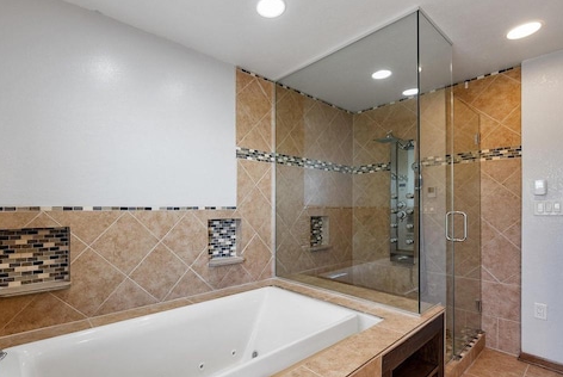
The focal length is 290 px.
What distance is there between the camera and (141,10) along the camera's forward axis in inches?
68.0

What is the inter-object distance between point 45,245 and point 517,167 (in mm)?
3417

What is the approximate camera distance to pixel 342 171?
2644 millimetres

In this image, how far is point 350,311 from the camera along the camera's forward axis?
1760 millimetres

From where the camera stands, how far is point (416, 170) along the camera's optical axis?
6.40ft

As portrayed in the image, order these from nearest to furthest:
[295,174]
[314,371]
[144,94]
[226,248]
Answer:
[314,371] < [144,94] < [226,248] < [295,174]

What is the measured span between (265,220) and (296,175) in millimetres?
511

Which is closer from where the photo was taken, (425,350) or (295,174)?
(425,350)

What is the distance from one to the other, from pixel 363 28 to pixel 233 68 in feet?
3.33

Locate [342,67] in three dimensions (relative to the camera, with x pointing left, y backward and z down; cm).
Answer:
(-47, -241, -94)

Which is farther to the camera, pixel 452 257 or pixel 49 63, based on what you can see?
pixel 452 257

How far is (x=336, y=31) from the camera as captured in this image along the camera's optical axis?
2.05 metres

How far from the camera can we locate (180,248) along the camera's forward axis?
1955 millimetres

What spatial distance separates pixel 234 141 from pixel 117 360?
66.2 inches

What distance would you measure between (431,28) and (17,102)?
8.03 feet

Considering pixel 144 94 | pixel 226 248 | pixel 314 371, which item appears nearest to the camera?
pixel 314 371

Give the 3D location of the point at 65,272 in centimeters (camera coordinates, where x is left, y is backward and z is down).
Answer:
(123, -150, 48)

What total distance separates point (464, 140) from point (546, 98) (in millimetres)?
568

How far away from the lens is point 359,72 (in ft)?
7.80

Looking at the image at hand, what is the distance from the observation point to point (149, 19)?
1.81 metres

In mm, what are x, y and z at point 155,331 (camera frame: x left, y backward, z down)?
(722, -1524, 818)

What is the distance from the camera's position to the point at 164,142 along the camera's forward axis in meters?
1.95

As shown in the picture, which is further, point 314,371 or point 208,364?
point 208,364
